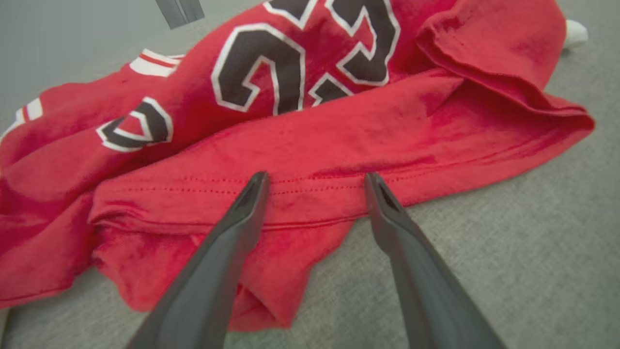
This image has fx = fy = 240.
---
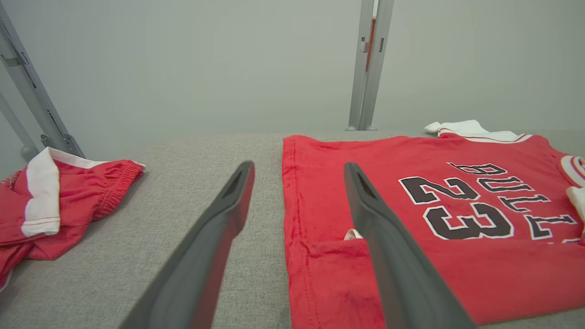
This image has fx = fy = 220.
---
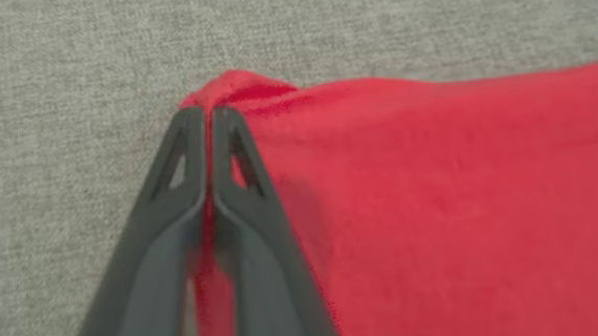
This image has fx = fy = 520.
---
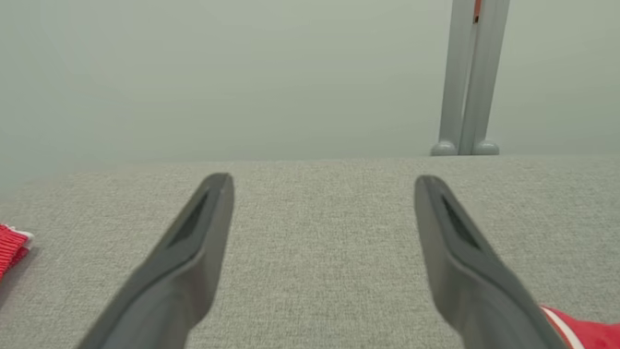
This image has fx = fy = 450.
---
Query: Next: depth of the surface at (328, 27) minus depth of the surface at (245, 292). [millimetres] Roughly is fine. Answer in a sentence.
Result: The offset in depth of the surface at (328, 27) relative to the surface at (245, 292) is 369 mm.
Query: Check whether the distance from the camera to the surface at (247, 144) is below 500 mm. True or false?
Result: False
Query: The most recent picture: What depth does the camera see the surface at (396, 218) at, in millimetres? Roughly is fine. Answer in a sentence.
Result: Along the camera's viewing axis, the surface at (396, 218) is 321 mm out.
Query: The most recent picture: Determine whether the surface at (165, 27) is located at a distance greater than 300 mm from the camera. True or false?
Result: True
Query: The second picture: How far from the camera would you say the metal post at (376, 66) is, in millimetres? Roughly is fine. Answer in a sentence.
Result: The distance between the lens and the metal post at (376, 66) is 623 mm.
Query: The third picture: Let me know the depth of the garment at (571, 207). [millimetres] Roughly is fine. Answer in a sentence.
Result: The distance from the camera to the garment at (571, 207) is 134 mm.
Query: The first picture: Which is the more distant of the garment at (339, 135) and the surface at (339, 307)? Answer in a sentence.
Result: Seen from the camera, of the garment at (339, 135) and the surface at (339, 307) the further one is the garment at (339, 135).
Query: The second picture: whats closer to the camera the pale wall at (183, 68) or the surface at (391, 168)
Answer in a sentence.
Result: Weighing the pale wall at (183, 68) against the surface at (391, 168) for camera distance, the nearer is the surface at (391, 168).
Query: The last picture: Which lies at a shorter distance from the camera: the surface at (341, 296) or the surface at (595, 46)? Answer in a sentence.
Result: Between the surface at (341, 296) and the surface at (595, 46), the lens is nearest to the surface at (341, 296).
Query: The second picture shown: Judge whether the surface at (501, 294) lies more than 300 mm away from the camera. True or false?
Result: False
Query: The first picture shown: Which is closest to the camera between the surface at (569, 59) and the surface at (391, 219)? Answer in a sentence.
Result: Comparing the surface at (569, 59) and the surface at (391, 219), the smaller distance from the camera belongs to the surface at (391, 219).
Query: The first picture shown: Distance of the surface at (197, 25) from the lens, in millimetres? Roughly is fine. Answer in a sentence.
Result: The surface at (197, 25) is at a depth of 229 mm.
